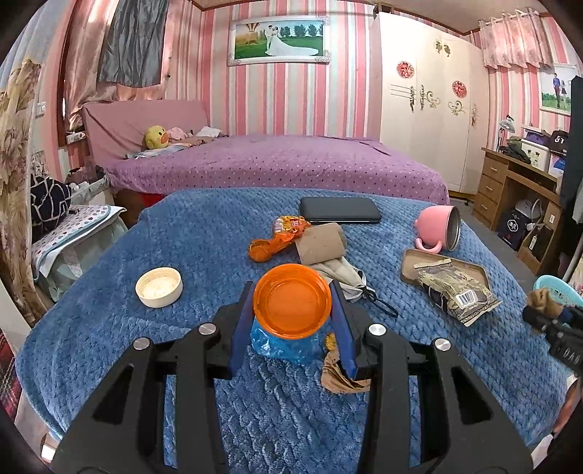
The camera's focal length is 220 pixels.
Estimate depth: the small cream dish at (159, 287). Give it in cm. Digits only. 23.2
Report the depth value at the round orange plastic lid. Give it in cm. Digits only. 11.5
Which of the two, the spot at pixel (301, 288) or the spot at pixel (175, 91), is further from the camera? spot at pixel (175, 91)
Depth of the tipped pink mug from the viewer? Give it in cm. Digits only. 31.0
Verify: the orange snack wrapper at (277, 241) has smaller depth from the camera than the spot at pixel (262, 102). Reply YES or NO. YES
